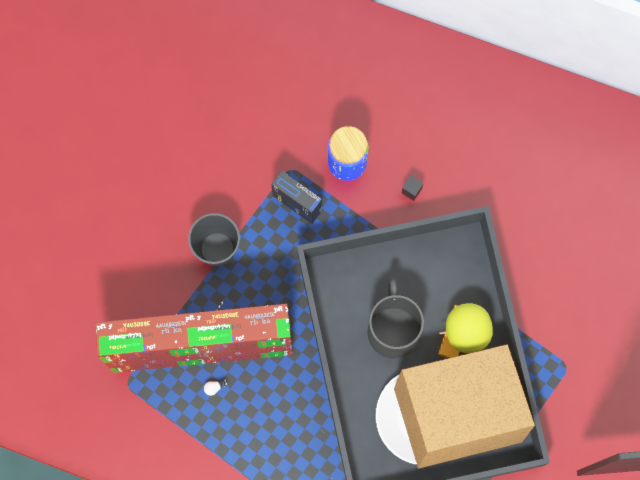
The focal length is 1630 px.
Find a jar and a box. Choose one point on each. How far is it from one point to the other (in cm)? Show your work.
Jar: pixel (347, 153), depth ≈ 247.3 cm
Box: pixel (463, 406), depth ≈ 237.8 cm
Difference across the image ≈ 41.0 cm
Depth difference = 247.3 − 237.8 = 9.5 cm
Total distance = √(difference across the image² + depth difference²) = √(41.0² + 9.5²) = 42.1 cm
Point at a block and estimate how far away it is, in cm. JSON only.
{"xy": [412, 188], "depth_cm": 254.2}
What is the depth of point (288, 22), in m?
2.636
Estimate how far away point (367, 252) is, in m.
2.556
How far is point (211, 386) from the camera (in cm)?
249.5
